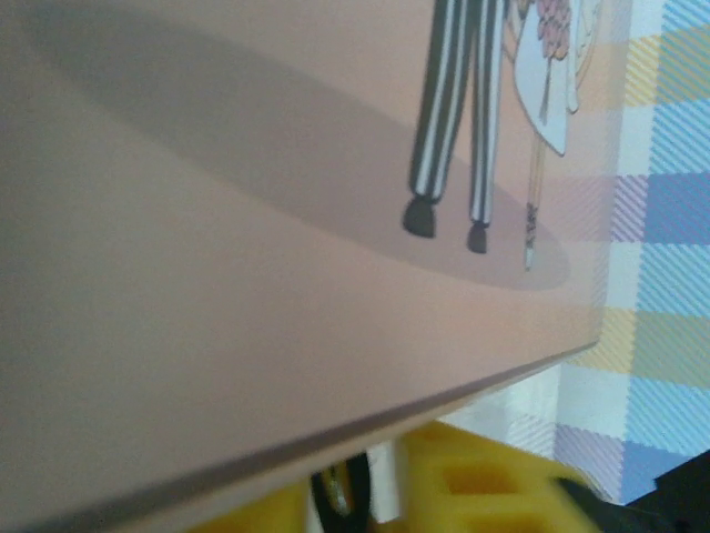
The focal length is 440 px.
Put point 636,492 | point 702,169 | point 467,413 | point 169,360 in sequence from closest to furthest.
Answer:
point 169,360 → point 467,413 → point 702,169 → point 636,492

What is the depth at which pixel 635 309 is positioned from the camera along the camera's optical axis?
56.0 cm

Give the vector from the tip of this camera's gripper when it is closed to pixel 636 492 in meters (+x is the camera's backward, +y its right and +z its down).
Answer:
(-0.470, 0.375, 0.258)

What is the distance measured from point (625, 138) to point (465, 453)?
63.2 centimetres

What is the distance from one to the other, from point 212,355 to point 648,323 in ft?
2.096

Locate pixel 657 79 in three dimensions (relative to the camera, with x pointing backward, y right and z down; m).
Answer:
(-0.542, 0.388, -0.237)

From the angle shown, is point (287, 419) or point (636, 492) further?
point (636, 492)

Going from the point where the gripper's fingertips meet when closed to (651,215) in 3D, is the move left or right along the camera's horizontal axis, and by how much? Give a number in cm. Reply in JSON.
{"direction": "right", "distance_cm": 38.4}

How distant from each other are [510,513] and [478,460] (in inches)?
0.49

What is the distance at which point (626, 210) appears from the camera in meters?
0.564

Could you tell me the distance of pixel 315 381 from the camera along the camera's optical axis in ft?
0.234

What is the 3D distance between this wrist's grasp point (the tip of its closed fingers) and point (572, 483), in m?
0.045

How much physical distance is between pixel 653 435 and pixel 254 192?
67.2 centimetres

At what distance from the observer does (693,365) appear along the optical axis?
1.727ft

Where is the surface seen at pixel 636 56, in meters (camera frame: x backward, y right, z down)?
(-0.553, 0.370, -0.272)

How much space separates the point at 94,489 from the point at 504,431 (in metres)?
0.380

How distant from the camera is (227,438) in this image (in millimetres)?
61

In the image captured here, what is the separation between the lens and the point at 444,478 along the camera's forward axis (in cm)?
6.6

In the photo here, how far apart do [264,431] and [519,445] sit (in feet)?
1.398

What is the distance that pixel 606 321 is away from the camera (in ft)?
1.900

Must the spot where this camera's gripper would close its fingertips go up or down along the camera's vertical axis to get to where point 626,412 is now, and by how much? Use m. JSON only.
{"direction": "down", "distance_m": 0.155}

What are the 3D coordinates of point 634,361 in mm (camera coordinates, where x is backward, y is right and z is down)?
(-562, 372, 122)

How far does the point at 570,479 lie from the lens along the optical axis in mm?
62

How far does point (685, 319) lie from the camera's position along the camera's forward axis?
53.0cm

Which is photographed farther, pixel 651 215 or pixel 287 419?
pixel 651 215

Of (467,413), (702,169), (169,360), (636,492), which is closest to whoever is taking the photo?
(169,360)
